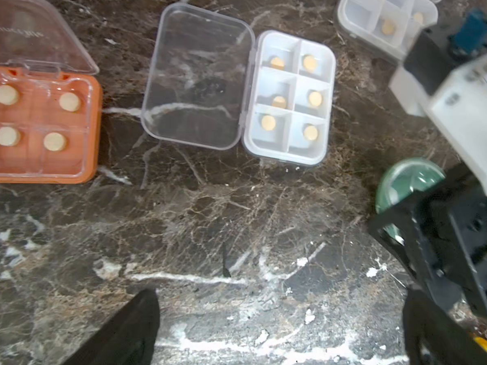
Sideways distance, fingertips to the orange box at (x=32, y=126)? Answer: Left by 15.5 cm
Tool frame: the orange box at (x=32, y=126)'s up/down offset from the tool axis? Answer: Up by 2.4 cm
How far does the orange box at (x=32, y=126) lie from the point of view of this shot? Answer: 17.1 cm
